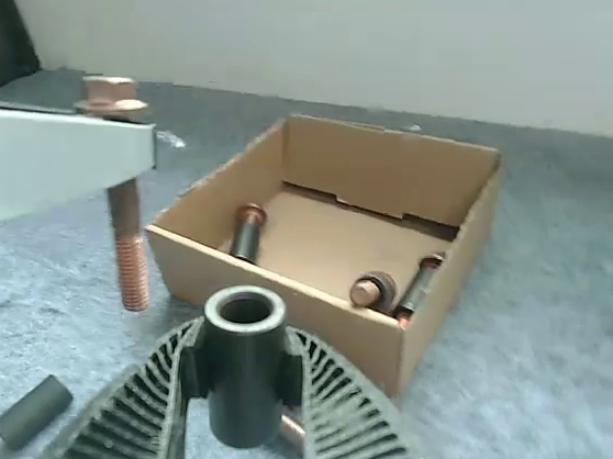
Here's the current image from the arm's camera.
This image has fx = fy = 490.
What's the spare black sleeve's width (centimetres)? 2cm or so.
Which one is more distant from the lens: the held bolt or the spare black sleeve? That would be the spare black sleeve.
